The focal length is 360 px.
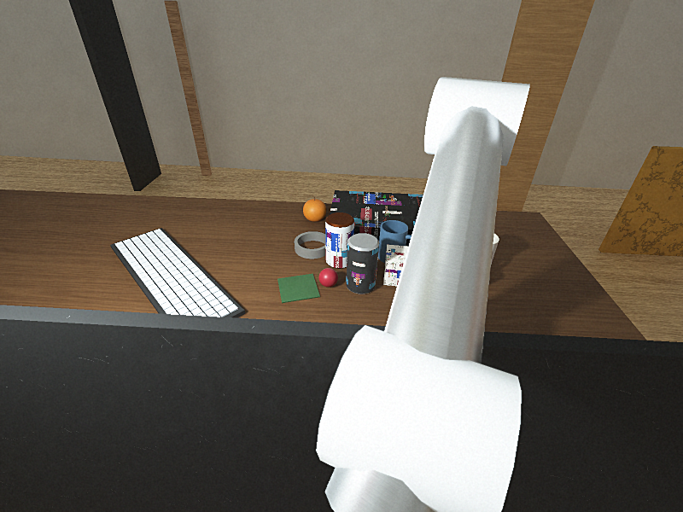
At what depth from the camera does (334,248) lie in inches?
32.55

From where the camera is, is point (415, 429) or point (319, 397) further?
point (319, 397)

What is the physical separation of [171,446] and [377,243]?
1.607 ft

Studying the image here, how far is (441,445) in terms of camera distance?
0.203 meters

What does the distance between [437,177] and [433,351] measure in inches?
7.95

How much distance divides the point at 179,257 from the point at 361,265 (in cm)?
44.8

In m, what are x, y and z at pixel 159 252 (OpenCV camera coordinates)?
(-0.447, -0.009, 0.876)

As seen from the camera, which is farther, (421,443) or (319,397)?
(319,397)

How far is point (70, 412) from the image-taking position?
46.9cm

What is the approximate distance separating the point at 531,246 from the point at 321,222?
22.85 inches

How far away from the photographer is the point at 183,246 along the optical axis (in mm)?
929

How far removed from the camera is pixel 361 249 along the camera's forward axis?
0.717 m

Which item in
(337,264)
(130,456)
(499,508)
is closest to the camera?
(499,508)

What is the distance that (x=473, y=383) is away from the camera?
0.727 ft

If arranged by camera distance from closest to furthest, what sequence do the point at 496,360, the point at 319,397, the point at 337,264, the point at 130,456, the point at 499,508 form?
the point at 499,508
the point at 496,360
the point at 319,397
the point at 130,456
the point at 337,264

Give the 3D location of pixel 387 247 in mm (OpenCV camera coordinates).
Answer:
(106, -21, 824)

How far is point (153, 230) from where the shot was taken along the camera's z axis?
96.2 centimetres

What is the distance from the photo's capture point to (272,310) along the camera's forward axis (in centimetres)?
74.1

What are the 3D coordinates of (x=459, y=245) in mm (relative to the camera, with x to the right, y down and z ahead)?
(100, -9, 302)

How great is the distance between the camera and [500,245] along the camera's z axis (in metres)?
0.960

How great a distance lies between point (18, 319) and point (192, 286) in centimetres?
40.2

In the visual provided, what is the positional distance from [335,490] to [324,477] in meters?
0.353
